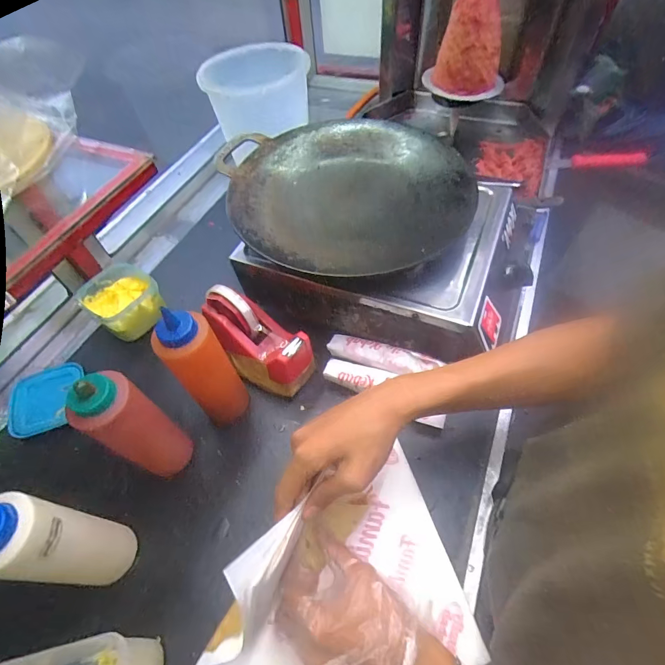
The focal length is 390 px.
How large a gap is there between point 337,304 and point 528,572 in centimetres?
34.4

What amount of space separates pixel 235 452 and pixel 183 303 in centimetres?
36.0

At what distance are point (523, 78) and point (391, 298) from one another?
60.8cm

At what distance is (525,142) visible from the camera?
74.4 cm

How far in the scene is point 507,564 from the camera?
32.7cm

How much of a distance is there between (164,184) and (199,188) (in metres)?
0.102

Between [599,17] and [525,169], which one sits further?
[599,17]

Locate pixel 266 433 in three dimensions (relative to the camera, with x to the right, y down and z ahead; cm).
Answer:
(-8.6, 13.2, 50.6)

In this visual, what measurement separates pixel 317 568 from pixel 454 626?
0.468 ft

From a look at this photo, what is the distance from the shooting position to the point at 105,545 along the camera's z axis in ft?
1.283

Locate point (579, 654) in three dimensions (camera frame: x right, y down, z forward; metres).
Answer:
(0.141, 0.184, 0.222)

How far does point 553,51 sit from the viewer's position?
73.9cm

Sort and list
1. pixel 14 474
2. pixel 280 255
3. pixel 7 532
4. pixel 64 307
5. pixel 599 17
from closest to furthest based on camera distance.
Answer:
pixel 7 532 < pixel 280 255 < pixel 14 474 < pixel 64 307 < pixel 599 17

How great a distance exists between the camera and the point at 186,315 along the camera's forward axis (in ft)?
1.278

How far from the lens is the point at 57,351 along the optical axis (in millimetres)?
612

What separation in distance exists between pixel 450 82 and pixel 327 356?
1.735 feet

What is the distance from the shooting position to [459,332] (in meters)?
0.457

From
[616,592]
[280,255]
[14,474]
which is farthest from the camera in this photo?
[14,474]

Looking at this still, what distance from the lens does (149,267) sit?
0.706 meters

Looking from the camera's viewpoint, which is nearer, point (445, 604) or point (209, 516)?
point (445, 604)

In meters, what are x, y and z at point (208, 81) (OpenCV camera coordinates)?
(-0.228, -0.462, 0.713)

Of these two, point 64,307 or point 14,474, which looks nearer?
point 14,474

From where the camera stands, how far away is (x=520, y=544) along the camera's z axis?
319mm
